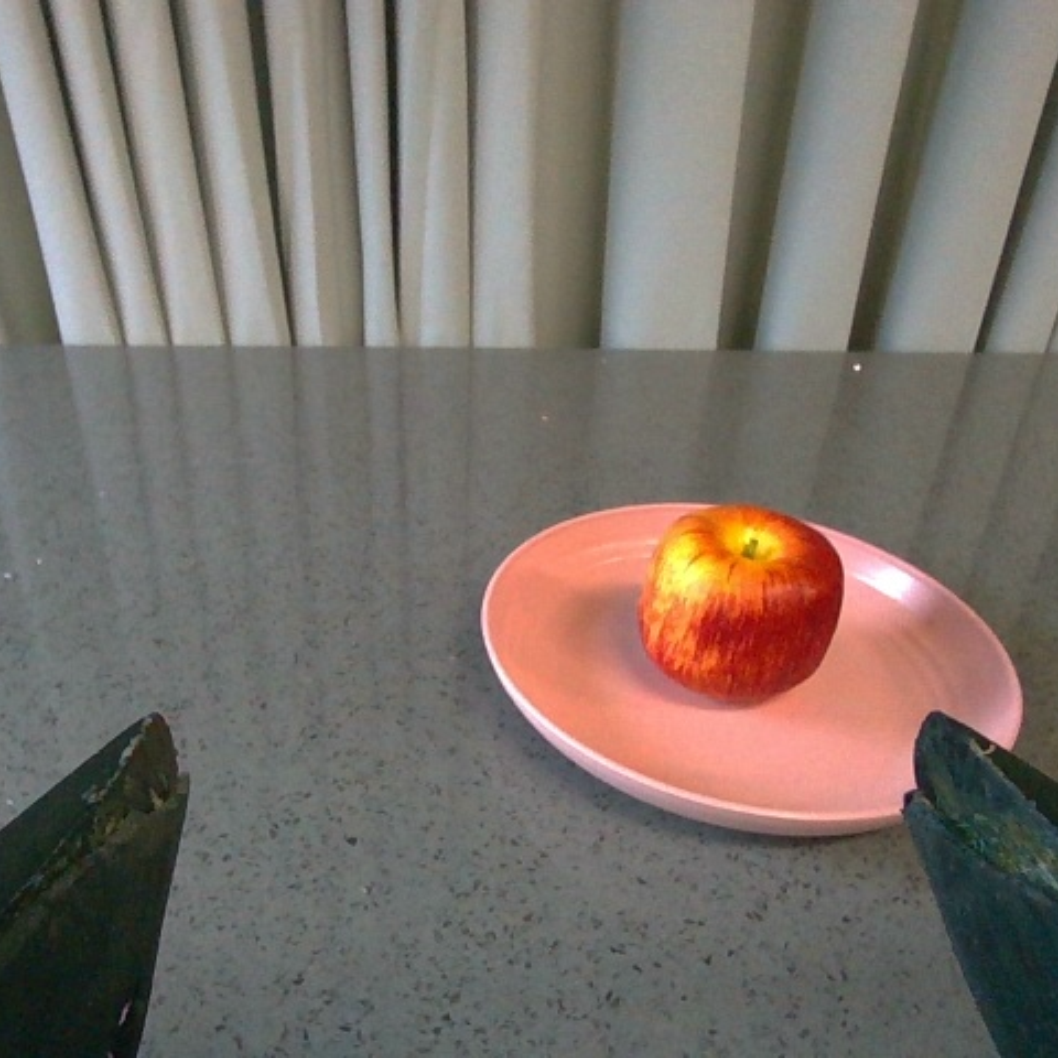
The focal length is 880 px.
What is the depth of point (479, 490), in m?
0.50
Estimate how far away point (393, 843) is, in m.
0.28
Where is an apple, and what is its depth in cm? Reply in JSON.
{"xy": [739, 605], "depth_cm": 29.4}
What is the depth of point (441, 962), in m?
0.24
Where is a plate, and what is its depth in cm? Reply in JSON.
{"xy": [851, 752], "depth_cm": 30.6}
